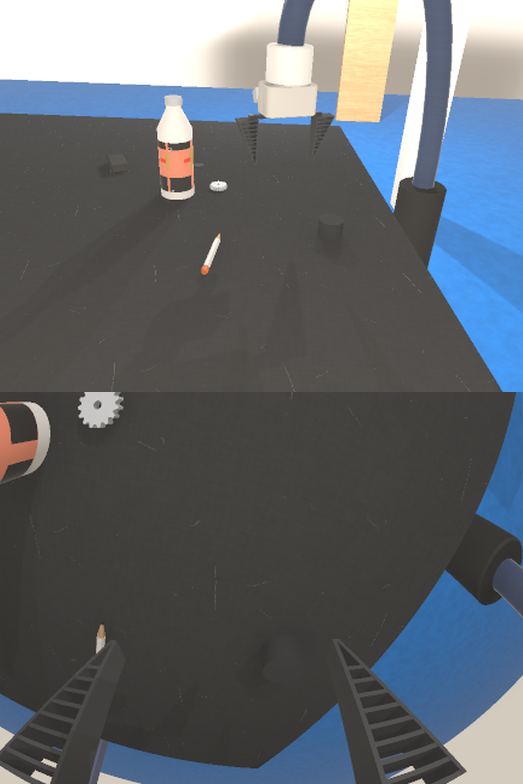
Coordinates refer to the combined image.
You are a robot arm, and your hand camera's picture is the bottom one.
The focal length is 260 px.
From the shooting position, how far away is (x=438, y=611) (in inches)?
45.96

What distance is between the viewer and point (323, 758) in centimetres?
222.2

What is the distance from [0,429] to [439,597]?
1.507m

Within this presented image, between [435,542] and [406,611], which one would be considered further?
[406,611]

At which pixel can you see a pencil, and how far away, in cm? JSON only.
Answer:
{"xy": [101, 638], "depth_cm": 22.0}

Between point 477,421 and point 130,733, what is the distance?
0.625 metres

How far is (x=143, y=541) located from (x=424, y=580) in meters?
0.257

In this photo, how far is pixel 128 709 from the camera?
1.025 feet

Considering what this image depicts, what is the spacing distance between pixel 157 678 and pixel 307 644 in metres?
0.175

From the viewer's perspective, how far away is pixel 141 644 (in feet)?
0.782

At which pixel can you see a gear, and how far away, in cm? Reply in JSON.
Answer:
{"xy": [94, 406], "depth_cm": 11.2}

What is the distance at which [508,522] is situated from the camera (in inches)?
35.33

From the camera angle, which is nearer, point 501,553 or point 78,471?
point 78,471

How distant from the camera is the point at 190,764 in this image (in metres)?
2.132

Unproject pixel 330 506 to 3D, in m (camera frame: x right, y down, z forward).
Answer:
(0.051, -0.059, 0.177)

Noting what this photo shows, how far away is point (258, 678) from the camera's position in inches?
10.97

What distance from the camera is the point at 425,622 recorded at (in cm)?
120.4

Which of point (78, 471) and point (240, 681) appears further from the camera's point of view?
point (240, 681)

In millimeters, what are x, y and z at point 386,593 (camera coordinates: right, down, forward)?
(119, 5, 225)
